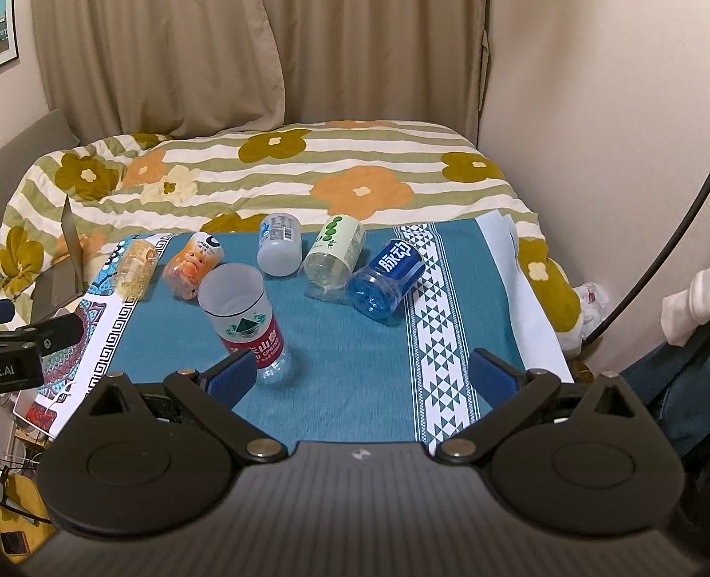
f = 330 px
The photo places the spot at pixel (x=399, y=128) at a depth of 45.9 inches.
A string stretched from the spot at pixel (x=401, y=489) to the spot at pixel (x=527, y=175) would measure 45.1 inches.
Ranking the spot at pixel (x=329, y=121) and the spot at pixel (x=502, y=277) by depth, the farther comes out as the spot at pixel (x=329, y=121).
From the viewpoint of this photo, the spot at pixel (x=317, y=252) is 15.4 inches away.
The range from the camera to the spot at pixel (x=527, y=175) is 38.4 inches.
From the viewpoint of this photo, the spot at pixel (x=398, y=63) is 46.2 inches away.
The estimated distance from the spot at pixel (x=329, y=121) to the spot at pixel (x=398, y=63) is 15.5 inches.
